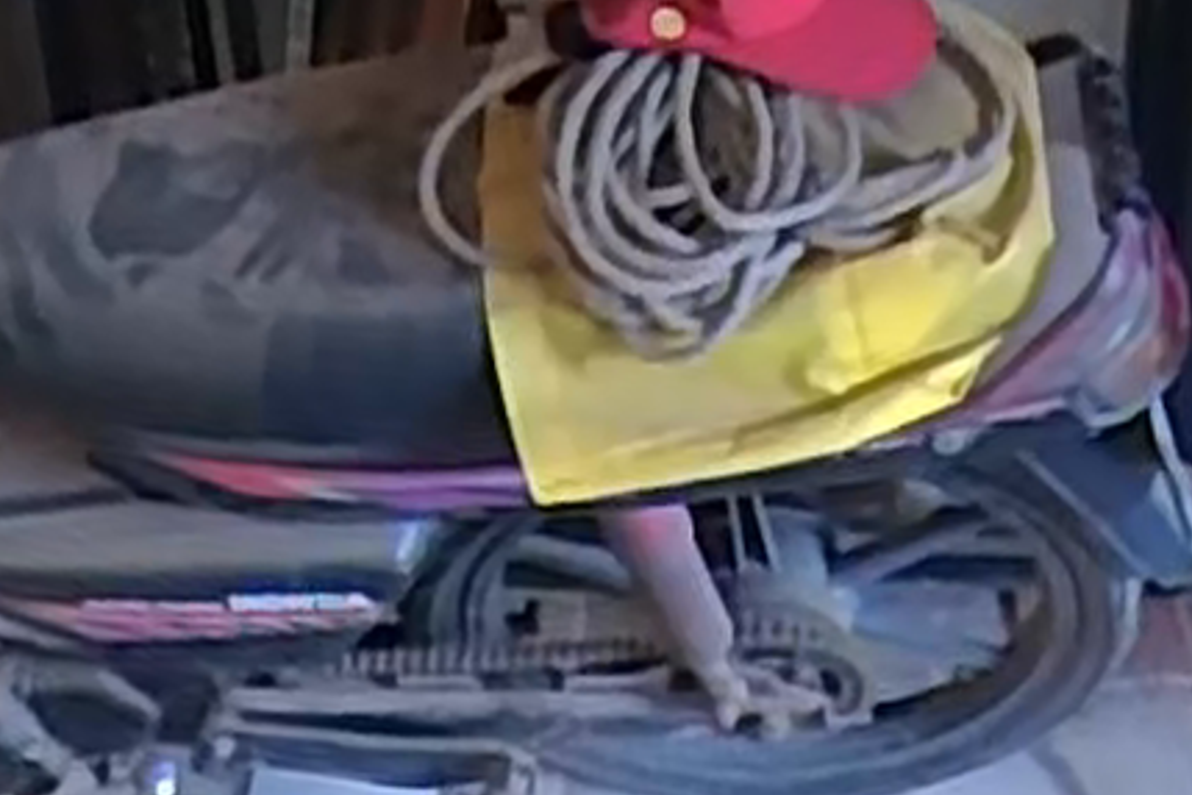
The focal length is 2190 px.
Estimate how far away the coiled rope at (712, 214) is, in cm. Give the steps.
Opposite edges: (415, 185), (1006, 162)
True size ≈ 33.4 cm
Size in the image = √((1006 − 415)² + (185 − 162)²) = 591 px
Depth = focal length × true size / size in the image = 2190 × 33.4 / 591 = 123.8 cm
